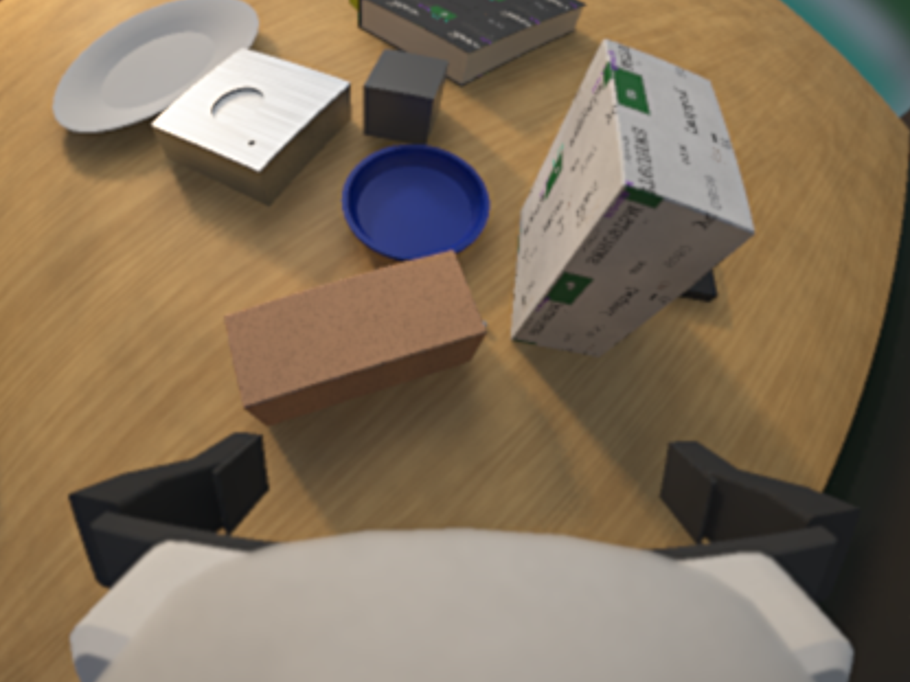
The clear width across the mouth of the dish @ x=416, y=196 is 8 cm.
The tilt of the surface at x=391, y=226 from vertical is 90 degrees.
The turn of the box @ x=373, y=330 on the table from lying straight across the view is 21 degrees.
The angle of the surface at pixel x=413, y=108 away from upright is 0 degrees.
